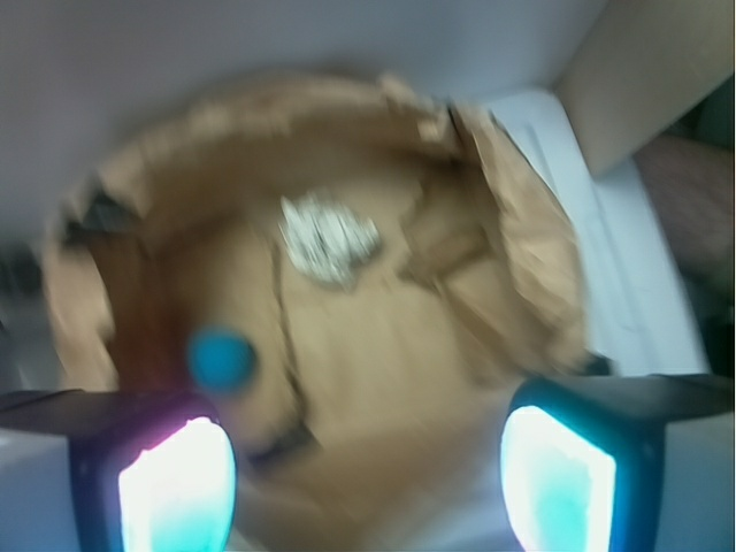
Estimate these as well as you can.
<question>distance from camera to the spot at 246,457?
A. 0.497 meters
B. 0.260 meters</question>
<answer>B</answer>
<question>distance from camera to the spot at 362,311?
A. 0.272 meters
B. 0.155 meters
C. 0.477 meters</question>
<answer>A</answer>
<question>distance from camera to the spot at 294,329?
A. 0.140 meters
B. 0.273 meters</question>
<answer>B</answer>
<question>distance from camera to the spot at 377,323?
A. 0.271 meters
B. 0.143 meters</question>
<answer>A</answer>
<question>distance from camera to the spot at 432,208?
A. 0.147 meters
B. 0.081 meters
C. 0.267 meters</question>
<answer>C</answer>
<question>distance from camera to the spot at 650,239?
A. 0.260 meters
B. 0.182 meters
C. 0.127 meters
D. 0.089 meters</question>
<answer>A</answer>
